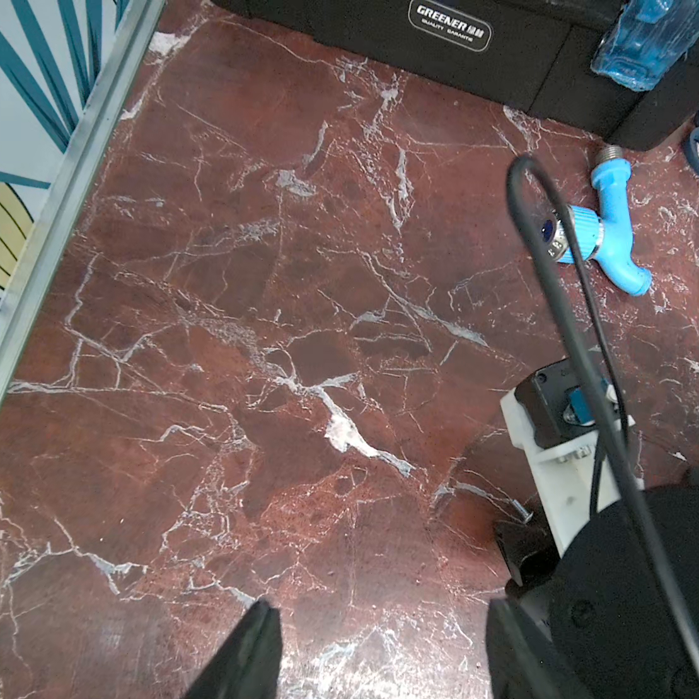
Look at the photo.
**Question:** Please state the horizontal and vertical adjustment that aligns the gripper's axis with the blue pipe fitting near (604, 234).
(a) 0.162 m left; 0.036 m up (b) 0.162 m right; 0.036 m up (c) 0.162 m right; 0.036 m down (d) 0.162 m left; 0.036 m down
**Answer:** (b) 0.162 m right; 0.036 m up

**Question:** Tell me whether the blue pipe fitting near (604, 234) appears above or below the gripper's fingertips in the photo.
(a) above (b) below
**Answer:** (a) above

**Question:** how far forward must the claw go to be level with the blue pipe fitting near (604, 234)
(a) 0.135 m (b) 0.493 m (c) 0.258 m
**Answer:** (c) 0.258 m

